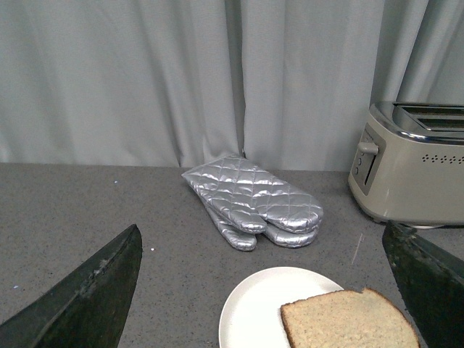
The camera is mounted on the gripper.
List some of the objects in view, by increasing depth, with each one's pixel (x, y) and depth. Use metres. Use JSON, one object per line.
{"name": "bread slice", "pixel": [345, 318], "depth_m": 0.356}
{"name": "white plate", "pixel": [251, 315], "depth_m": 0.374}
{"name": "beige toaster", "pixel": [407, 167], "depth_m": 0.453}
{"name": "silver oven mitt", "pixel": [239, 240], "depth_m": 0.466}
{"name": "silver oven mitt", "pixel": [238, 196], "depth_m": 0.543}
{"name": "gray curtain", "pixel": [286, 84], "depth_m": 0.584}

